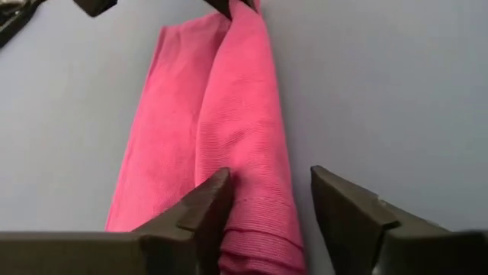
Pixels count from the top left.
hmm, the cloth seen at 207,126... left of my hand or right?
Going by the photo, left.

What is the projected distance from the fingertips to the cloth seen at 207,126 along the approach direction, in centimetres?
Looks like 2.6 cm.

